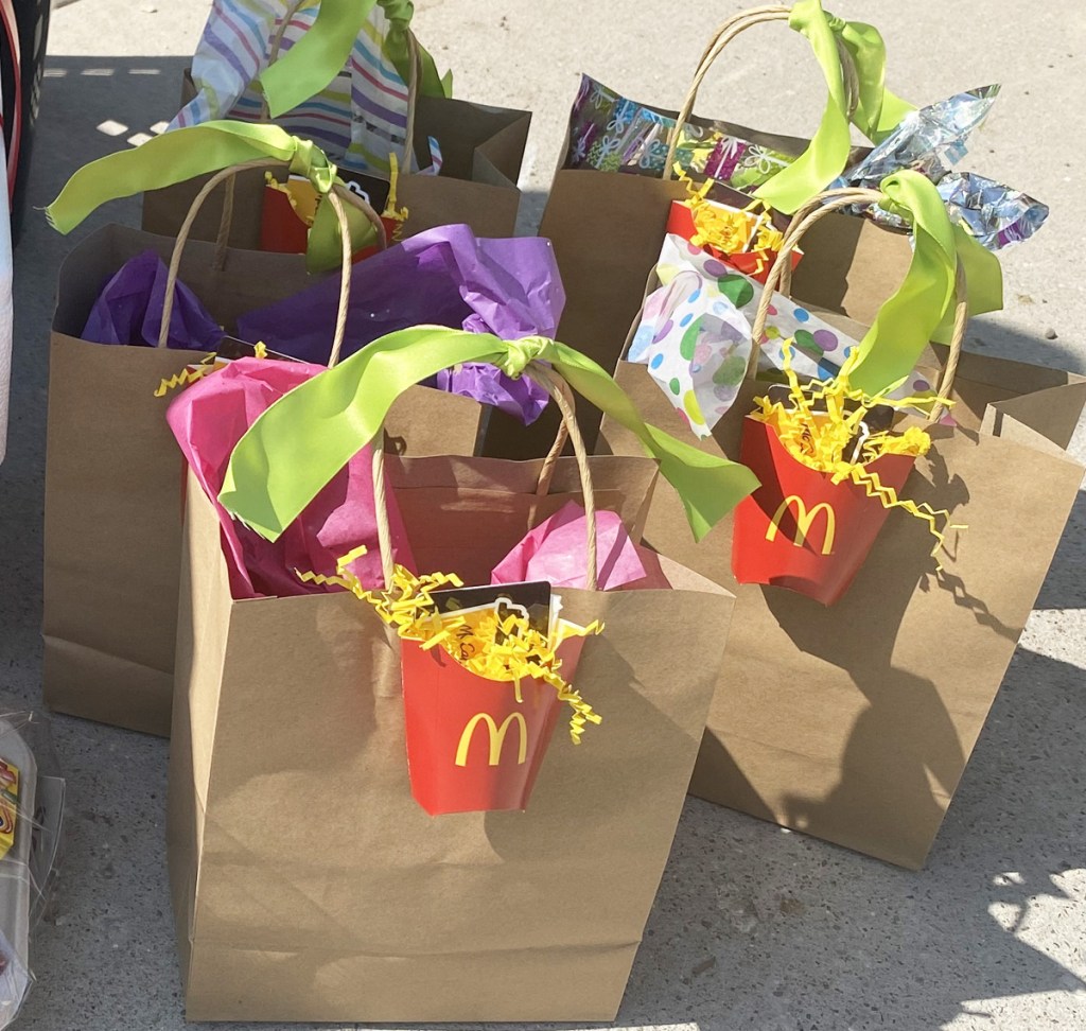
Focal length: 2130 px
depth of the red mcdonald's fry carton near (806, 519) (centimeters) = 119.4
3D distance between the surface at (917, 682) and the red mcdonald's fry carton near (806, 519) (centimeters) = 14.6
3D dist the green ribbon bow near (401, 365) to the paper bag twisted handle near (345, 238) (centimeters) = 14.1
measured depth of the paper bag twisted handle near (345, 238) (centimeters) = 113.0
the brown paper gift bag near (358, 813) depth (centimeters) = 109.7
